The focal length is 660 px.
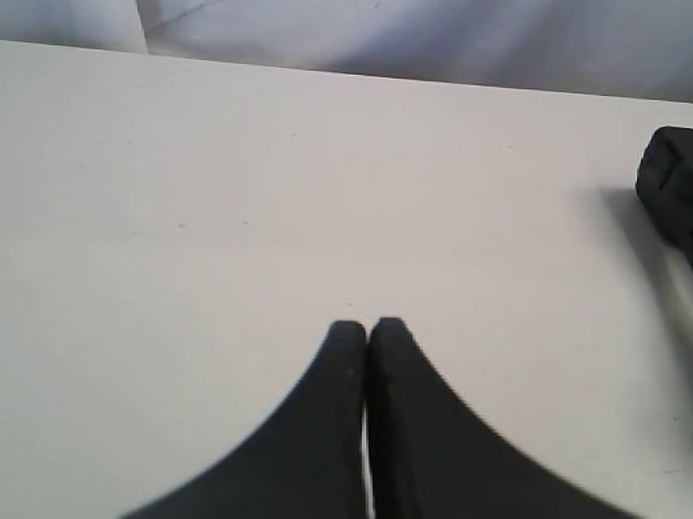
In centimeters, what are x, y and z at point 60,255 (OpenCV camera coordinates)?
(-18.0, -0.3, 42.2)

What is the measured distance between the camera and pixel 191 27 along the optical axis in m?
0.85

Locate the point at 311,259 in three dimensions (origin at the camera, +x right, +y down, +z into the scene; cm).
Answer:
(-2.3, 0.0, 42.9)

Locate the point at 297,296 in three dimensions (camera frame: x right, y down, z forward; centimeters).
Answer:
(-3.0, 2.2, 39.9)

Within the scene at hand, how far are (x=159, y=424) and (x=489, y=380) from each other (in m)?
0.17

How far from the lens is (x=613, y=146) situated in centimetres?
57.3

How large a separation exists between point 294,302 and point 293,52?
21.35 inches

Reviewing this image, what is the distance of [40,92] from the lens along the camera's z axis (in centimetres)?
61.2

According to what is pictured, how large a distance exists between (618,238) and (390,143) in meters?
0.20

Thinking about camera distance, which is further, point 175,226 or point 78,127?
point 78,127

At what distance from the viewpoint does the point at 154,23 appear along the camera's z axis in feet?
2.80

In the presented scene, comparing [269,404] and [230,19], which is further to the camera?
[230,19]

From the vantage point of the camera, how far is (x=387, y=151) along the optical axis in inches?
21.64

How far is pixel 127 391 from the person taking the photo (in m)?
0.34

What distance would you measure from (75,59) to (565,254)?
0.53 metres

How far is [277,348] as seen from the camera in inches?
14.37

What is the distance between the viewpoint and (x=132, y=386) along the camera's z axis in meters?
0.34

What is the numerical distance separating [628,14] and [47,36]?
719mm

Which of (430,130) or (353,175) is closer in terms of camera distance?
(353,175)

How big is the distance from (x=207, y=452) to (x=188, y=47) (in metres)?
0.69

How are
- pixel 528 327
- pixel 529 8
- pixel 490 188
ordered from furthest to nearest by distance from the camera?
pixel 529 8 > pixel 490 188 > pixel 528 327

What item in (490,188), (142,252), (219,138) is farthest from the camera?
(219,138)

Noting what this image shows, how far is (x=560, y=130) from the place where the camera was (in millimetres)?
596
